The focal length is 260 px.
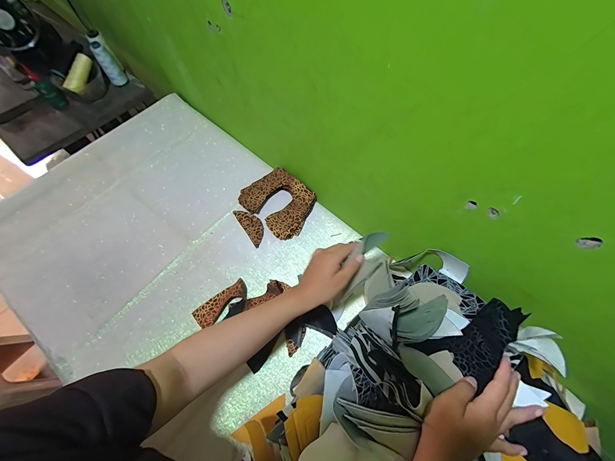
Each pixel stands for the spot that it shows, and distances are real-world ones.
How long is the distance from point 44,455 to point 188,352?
0.173m

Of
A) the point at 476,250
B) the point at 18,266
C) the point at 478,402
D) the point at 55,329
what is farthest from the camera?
the point at 18,266

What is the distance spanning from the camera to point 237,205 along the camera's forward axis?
628 millimetres

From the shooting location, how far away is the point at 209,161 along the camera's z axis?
2.304ft

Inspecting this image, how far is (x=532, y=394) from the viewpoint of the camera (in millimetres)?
333

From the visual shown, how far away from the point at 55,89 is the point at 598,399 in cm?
135.9

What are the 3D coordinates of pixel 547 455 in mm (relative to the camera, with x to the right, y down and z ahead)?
(308, 289, 336)

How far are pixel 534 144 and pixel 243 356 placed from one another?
0.430 meters

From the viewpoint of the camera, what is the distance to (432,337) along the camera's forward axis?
0.389m

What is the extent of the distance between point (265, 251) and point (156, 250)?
0.246 m

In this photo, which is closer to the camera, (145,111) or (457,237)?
(457,237)

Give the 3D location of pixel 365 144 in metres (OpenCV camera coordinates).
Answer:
(0.087, -0.131, 0.397)

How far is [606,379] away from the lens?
0.404 meters

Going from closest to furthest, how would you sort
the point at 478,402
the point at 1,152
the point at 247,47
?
the point at 478,402 → the point at 247,47 → the point at 1,152

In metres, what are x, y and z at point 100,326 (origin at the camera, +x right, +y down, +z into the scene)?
(-0.404, 0.187, 0.512)

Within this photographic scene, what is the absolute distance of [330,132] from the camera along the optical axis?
0.441 meters

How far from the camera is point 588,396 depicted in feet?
1.536

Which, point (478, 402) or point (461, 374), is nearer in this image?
point (478, 402)

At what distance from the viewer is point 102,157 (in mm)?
672

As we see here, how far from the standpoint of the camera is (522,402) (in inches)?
12.78

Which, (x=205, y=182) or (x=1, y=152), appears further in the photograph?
(x=1, y=152)

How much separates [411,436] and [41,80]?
1070mm

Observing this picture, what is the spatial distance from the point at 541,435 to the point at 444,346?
14.9cm
